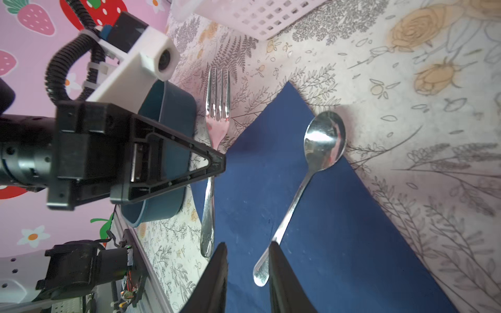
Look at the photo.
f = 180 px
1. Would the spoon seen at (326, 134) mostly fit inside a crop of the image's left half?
No.
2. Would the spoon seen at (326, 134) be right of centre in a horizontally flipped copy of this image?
No.
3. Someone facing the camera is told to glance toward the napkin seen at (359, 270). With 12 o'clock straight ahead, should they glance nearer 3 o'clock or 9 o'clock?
9 o'clock.
